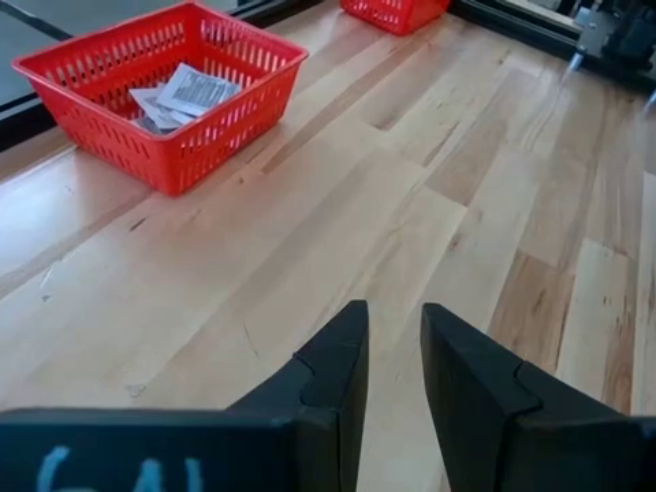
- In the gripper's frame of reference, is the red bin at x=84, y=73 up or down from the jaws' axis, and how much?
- up: 6.7 cm
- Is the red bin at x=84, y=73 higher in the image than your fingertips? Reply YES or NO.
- YES
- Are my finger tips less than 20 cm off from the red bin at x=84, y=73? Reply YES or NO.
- NO
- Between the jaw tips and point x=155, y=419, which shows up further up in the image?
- the jaw tips
